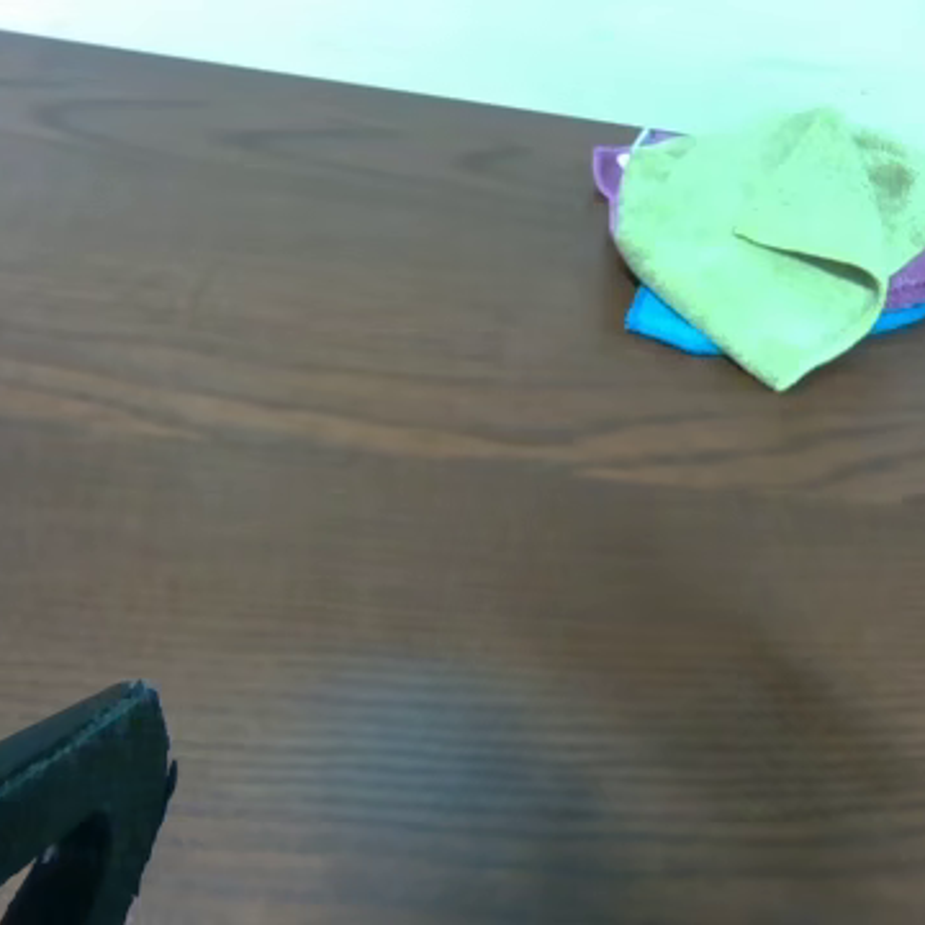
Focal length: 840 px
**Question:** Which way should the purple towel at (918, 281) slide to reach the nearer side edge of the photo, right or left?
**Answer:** right

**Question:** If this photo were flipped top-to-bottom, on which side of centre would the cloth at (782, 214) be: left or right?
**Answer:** right

